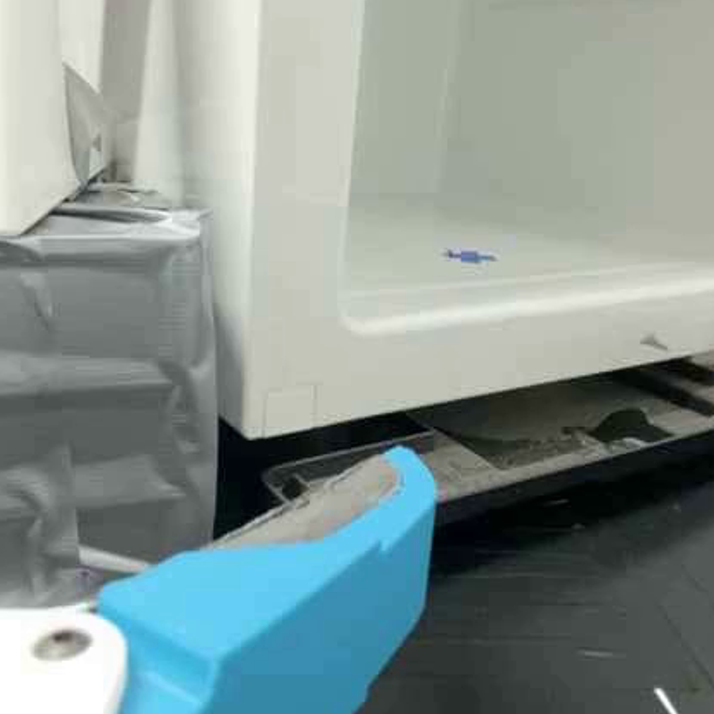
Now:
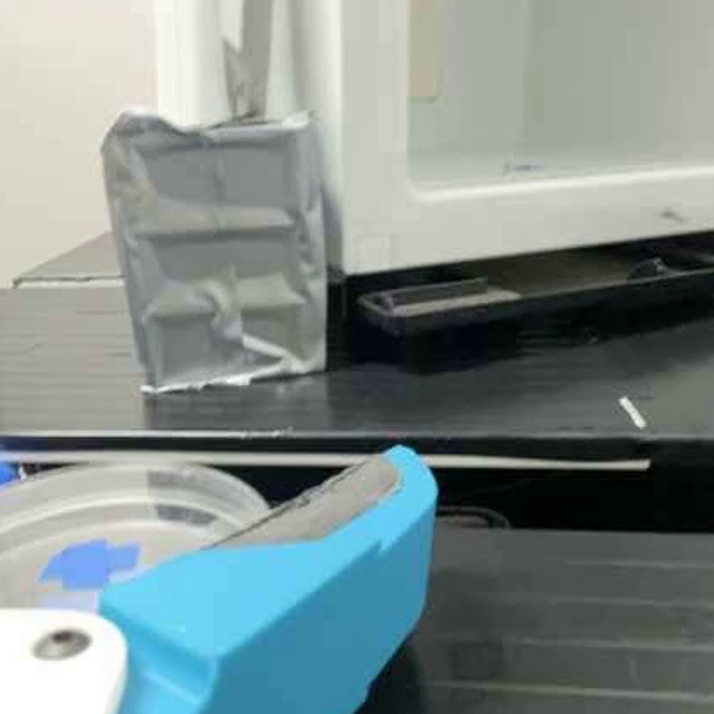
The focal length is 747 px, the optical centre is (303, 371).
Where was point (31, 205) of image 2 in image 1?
out of view
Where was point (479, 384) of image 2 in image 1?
[442, 635]
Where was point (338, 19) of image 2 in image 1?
[252, 68]
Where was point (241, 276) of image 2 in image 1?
[79, 461]
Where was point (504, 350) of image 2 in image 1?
[464, 547]
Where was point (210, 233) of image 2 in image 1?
[27, 398]
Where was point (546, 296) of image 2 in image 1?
[525, 481]
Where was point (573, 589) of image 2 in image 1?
out of view
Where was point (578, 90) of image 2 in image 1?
[511, 146]
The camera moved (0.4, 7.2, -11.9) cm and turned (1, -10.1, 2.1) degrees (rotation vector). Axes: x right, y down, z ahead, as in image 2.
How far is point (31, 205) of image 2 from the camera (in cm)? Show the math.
Same point in image 1: out of view, so can't triangulate
Estimated depth: about 112.2 cm
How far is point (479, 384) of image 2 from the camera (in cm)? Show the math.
Same point in image 1: (442, 635)
Lens distortion: small
With the camera's turn undone = (442, 635) rotated by (-1, 10.1, -2.1) degrees = (596, 656)
Shift in y = 656 - 384 = 272 px
Pixels from centre = 656 - 371 = 285 px
Depth = (focal length * move down - pixels from centre * move ahead) / shift = (747 * 7.2 - 285 * (-11.9)) / 272 = (5378.4 - (-3391.5)) / 272 = 8769.9 / 272 = 32.2 cm
